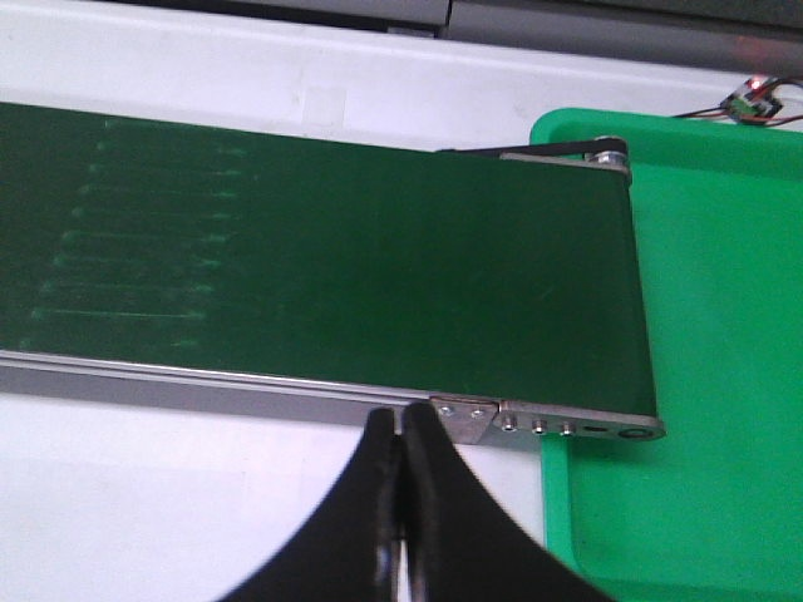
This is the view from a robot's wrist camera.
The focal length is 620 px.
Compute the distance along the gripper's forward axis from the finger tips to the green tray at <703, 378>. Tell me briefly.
24.3 cm.
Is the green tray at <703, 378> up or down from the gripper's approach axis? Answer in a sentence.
Shift down.
